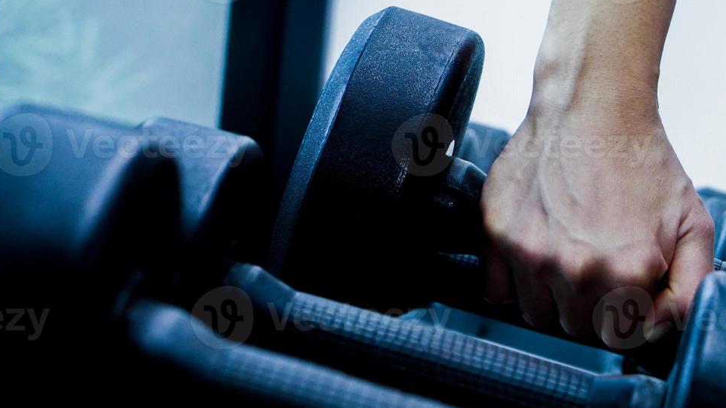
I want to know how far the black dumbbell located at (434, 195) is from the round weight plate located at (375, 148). Around 3.4 cm.
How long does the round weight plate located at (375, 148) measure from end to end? Looks like 11.8 cm.
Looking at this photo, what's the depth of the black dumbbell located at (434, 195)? I'd estimate 45.7 cm.
